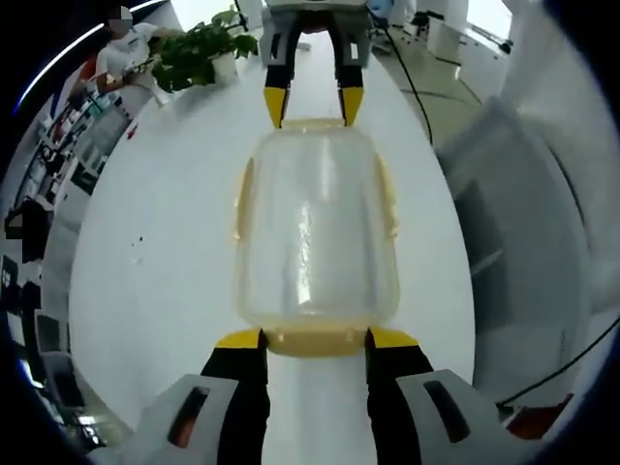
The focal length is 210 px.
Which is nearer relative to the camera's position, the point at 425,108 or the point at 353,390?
the point at 353,390

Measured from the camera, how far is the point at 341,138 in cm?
19.7

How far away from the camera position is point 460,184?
288 millimetres

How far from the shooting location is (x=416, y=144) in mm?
320

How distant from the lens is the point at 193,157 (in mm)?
377

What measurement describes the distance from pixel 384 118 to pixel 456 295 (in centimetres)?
34.7

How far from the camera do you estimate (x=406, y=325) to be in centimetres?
22.0

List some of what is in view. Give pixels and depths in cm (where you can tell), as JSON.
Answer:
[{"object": "potted plant", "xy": [204, 48]}, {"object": "white table", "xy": [165, 262], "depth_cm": 29.0}, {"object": "clear plastic container", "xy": [315, 232]}, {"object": "seated person", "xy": [122, 48]}, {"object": "grey mesh chair", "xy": [523, 222]}]

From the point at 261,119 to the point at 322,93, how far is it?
160mm

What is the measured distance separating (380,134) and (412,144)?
63 mm

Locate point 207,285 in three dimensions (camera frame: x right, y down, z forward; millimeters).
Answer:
(-158, 77, 268)

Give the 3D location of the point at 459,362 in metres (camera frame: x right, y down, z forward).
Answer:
(0.198, 0.177, 0.186)

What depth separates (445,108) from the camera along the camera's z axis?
58.06 inches

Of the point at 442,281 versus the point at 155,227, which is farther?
the point at 155,227

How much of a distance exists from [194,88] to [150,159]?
39.5cm

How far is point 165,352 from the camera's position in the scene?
0.23 meters

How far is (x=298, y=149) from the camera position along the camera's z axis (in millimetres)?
194

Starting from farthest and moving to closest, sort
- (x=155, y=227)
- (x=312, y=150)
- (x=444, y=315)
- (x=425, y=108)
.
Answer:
(x=425, y=108), (x=155, y=227), (x=444, y=315), (x=312, y=150)
